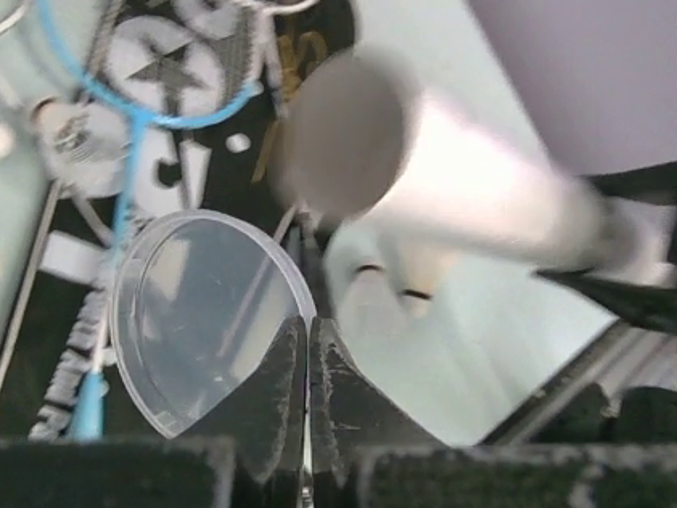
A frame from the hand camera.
* **depth gap the spot at (x=607, y=409) vs the spot at (x=58, y=322):** 12.0 in
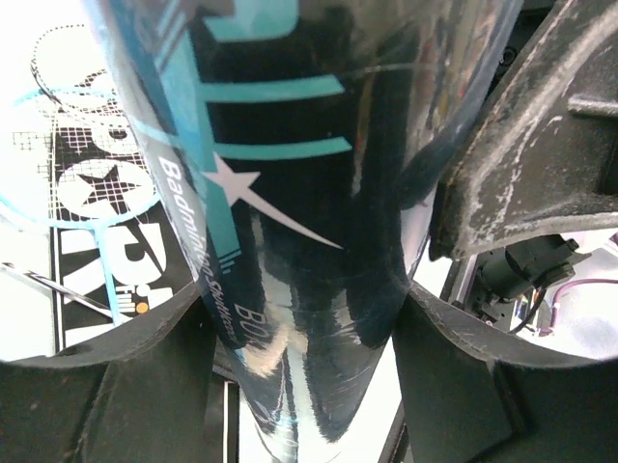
* **depth gap the spot at (x=504, y=257) vs the spot at (x=169, y=246):** 3.5 in
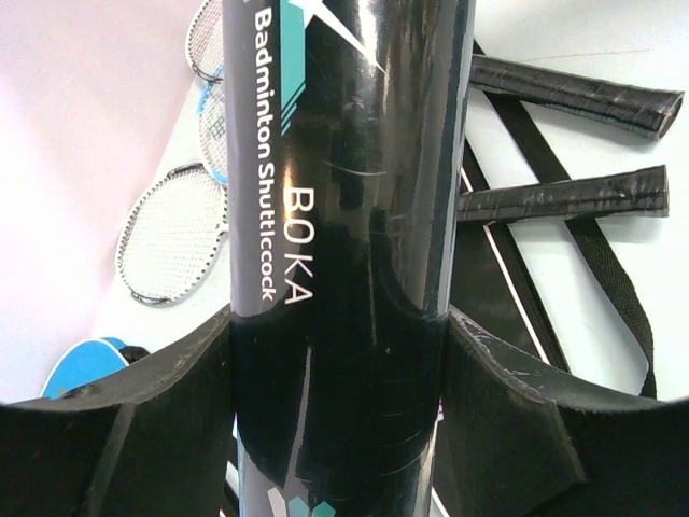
* **depth gap the spot at (x=487, y=136) vs the spot at (x=389, y=489):** 9.4 in
